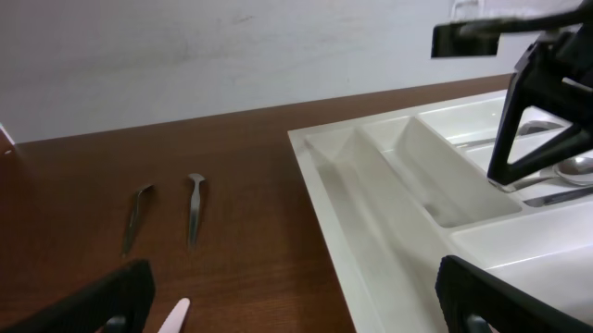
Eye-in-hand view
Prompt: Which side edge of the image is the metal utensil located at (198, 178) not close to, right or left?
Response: right

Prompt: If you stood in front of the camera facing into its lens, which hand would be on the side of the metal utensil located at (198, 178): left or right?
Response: right

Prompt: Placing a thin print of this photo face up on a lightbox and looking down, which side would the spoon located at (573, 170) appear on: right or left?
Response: right

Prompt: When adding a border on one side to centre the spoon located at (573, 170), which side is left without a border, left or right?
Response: left

